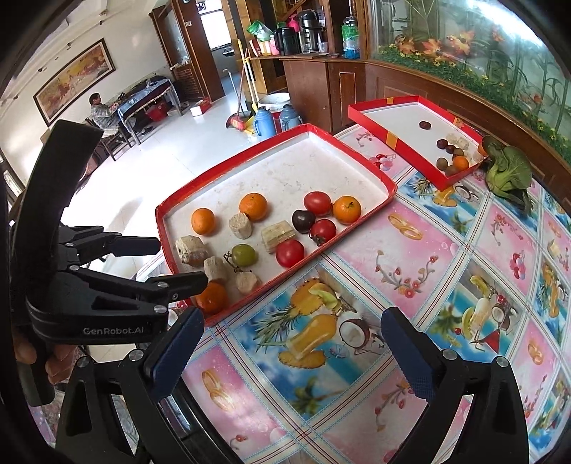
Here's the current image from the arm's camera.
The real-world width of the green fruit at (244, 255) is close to twenty-eight millimetres.
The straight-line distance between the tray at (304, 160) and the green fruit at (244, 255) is one hundred eighty-nine millimetres.
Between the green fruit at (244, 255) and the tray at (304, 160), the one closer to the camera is the green fruit.
